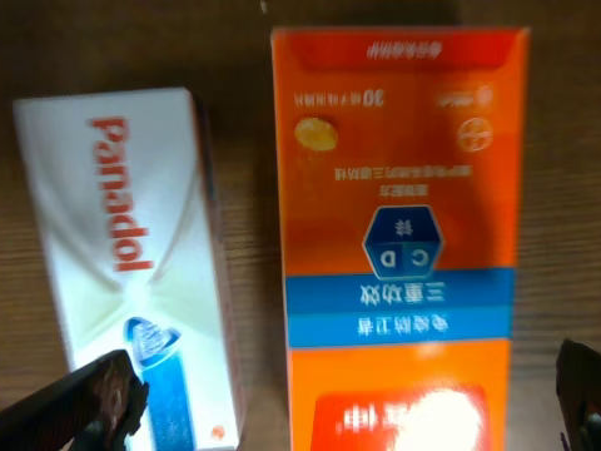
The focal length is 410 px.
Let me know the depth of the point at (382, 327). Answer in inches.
4.6 inches
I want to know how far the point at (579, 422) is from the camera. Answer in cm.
7.6 centimetres
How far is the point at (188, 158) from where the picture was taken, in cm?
12.5 centimetres
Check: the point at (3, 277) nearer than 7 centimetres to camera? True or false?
false
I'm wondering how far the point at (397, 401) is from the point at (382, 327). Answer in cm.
2.5 centimetres
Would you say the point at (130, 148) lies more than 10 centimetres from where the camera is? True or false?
true
